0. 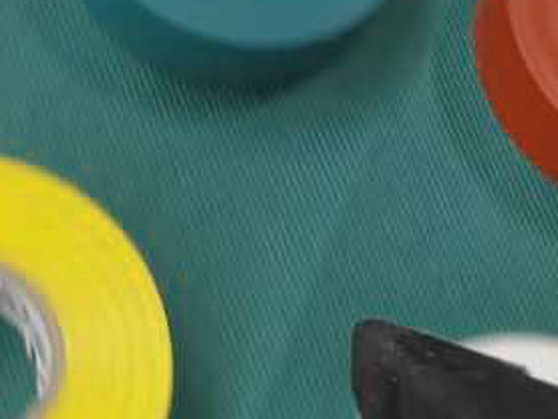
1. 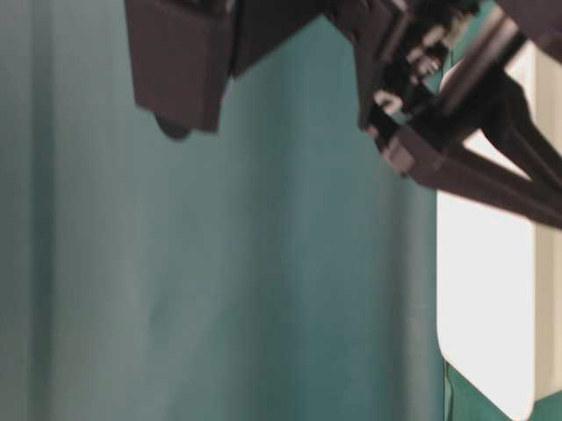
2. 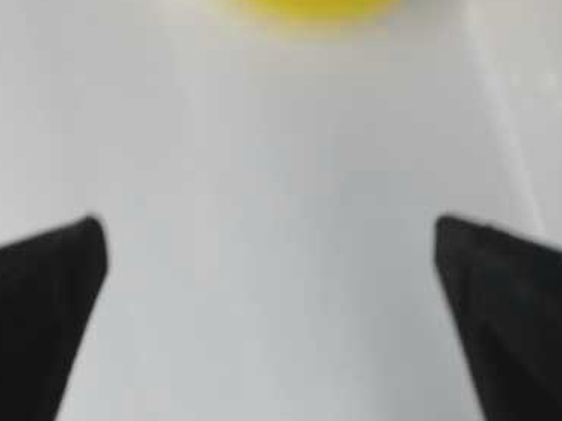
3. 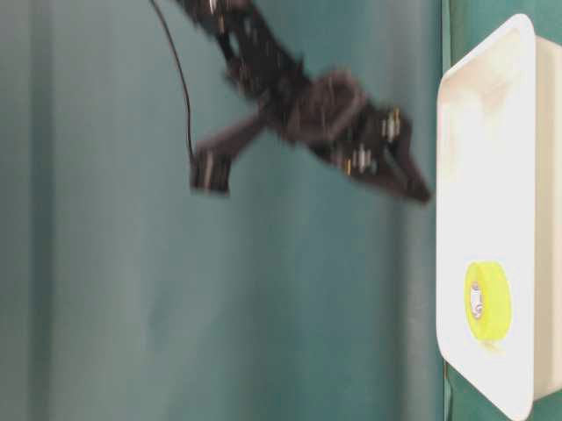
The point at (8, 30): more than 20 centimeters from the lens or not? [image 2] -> yes
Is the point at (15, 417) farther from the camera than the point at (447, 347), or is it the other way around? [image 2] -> the point at (447, 347)
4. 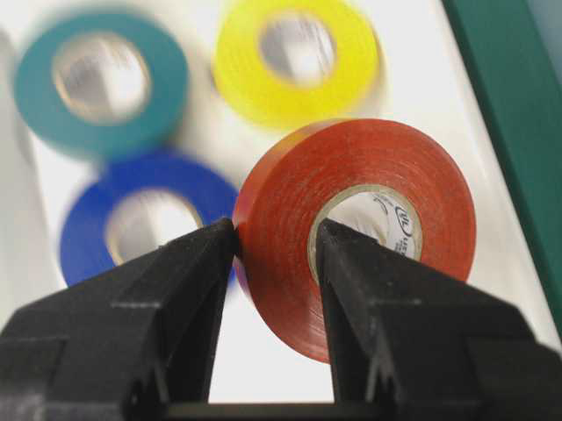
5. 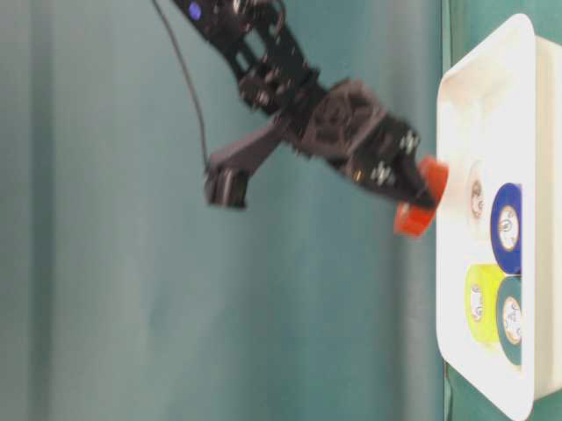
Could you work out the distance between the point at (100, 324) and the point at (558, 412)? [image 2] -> 15.1 centimeters
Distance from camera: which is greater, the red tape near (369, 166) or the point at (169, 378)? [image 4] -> the red tape near (369, 166)
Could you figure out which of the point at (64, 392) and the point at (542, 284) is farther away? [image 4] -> the point at (542, 284)
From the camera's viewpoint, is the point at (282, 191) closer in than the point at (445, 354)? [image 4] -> no
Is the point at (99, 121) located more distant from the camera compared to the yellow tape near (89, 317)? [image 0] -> yes
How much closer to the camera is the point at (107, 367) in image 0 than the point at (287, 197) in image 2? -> 4.4 centimeters
